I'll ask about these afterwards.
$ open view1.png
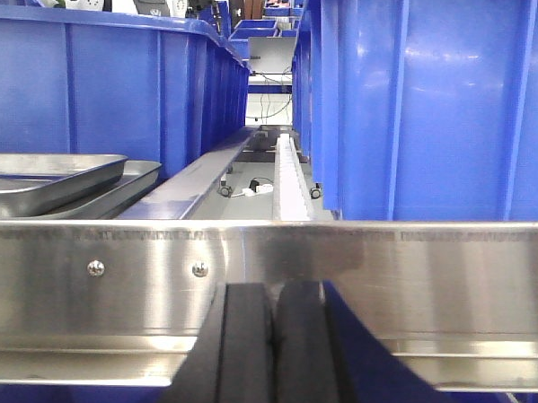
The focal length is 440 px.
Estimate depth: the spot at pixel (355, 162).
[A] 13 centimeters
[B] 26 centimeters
[B]

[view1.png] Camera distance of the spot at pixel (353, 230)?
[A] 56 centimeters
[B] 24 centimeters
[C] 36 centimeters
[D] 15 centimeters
[B]

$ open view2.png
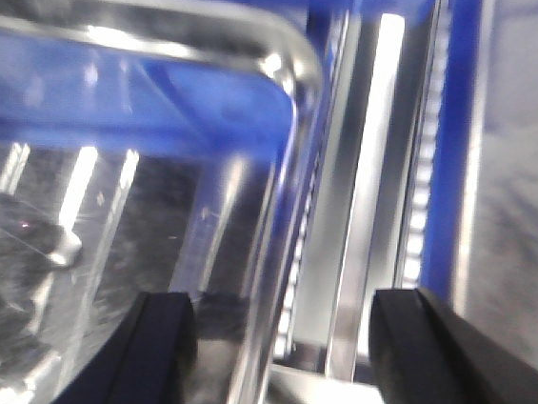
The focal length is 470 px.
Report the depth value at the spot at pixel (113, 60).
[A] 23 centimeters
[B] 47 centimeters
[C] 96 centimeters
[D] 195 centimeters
[A]

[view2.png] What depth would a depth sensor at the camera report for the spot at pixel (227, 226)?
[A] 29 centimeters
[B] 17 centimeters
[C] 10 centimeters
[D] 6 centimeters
[A]

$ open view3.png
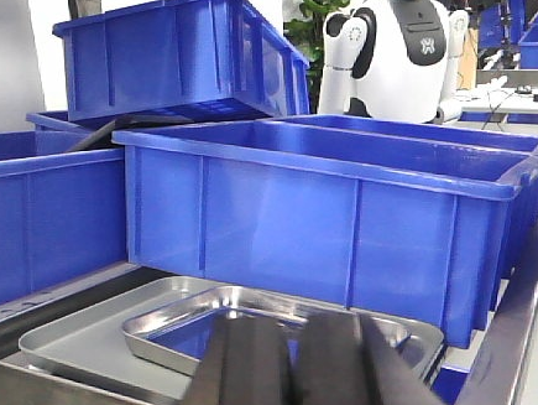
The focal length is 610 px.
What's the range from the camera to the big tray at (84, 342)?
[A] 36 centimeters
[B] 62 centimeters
[B]

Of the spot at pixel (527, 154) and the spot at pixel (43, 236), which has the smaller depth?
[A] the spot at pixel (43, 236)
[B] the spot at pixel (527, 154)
[A]

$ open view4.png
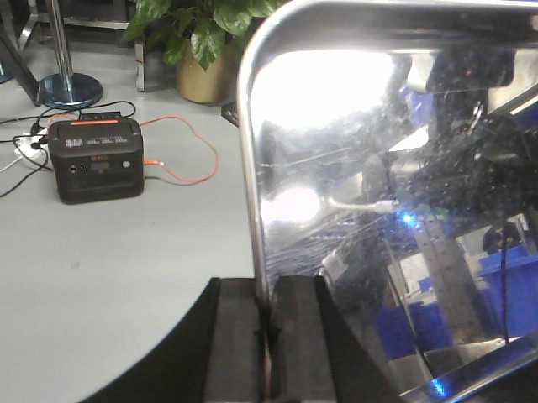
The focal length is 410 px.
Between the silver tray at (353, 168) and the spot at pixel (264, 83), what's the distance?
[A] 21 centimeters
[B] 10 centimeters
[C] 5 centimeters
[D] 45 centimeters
[C]

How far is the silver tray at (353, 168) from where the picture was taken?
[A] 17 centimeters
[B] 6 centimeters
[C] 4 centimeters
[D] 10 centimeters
[A]

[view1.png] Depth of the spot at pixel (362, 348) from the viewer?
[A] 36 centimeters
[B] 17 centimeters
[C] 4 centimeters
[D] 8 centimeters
[D]

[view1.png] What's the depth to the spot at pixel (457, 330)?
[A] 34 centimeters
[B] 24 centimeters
[B]

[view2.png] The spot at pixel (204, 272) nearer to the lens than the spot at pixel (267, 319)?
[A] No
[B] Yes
[A]

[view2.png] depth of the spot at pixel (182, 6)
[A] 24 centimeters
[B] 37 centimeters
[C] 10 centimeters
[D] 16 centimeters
[A]

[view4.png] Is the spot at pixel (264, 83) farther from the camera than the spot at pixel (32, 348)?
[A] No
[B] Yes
[A]

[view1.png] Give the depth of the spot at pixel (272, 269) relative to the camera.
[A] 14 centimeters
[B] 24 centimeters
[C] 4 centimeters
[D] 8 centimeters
[B]

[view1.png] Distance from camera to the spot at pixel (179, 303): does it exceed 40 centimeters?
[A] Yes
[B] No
[B]

